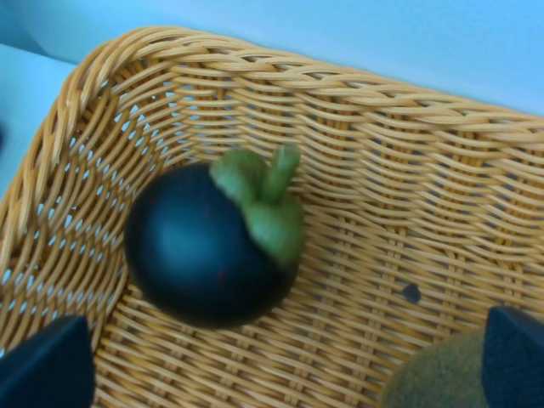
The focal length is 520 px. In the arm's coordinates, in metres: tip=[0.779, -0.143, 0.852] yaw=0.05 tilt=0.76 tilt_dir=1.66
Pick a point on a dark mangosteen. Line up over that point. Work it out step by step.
Dark mangosteen: pixel (204, 246)
Spot straight below the gripper: (281, 361)
Offset right in the picture ≈ -0.025 m
Offset up in the picture ≈ 0.032 m
Picture right, in the arm's axes = (cos(yaw), sin(yaw)) = (cos(0.05), sin(0.05)) = (0.999, 0.050)
Picture up, in the arm's axes = (-sin(yaw), cos(yaw)) = (-0.050, 0.999)
Move = offset right * picture right + offset up * picture up = -0.025 * (0.999, 0.050) + 0.032 * (-0.050, 0.999) = (-0.027, 0.031) m
Target = tip + move = (0.779, -0.143) + (-0.027, 0.031) = (0.752, -0.112) m
Length of the move = sqrt((-0.027)^2 + 0.031^2) = 0.041 m
Lined up already (within 0.02 m)? 0.041 >= 0.02, so no
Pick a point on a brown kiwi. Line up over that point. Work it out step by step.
Brown kiwi: pixel (434, 377)
Spot straight below the gripper: (281, 361)
Offset right in the picture ≈ 0.045 m
Offset up in the picture ≈ -0.007 m
Picture right, in the arm's axes = (cos(yaw), sin(yaw)) = (cos(0.05), sin(0.05)) = (0.999, 0.050)
Picture up, in the arm's axes = (-sin(yaw), cos(yaw)) = (-0.050, 0.999)
Move = offset right * picture right + offset up * picture up = 0.045 * (0.999, 0.050) + (-0.007) * (-0.050, 0.999) = (0.045, -0.005) m
Target = tip + move = (0.779, -0.143) + (0.045, -0.005) = (0.824, -0.148) m
Length of the move = sqrt(0.045^2 + (-0.005)^2) = 0.045 m
Lined up already (within 0.02 m)? 0.045 >= 0.02, so no
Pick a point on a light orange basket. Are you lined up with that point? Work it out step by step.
Light orange basket: pixel (298, 68)
Spot straight below the gripper: (281, 361)
Offset right in the picture ≈ 0.007 m
Offset up in the picture ≈ 0.097 m
Picture right, in the arm's axes = (cos(yaw), sin(yaw)) = (cos(0.05), sin(0.05)) = (0.999, 0.050)
Picture up, in the arm's axes = (-sin(yaw), cos(yaw)) = (-0.050, 0.999)
Move = offset right * picture right + offset up * picture up = 0.007 * (0.999, 0.050) + 0.097 * (-0.050, 0.999) = (0.002, 0.097) m
Target = tip + move = (0.779, -0.143) + (0.002, 0.097) = (0.781, -0.046) m
Length of the move = sqrt(0.002^2 + 0.097^2) = 0.097 m
Lined up (within 0.02 m)? 0.097 >= 0.02, so no
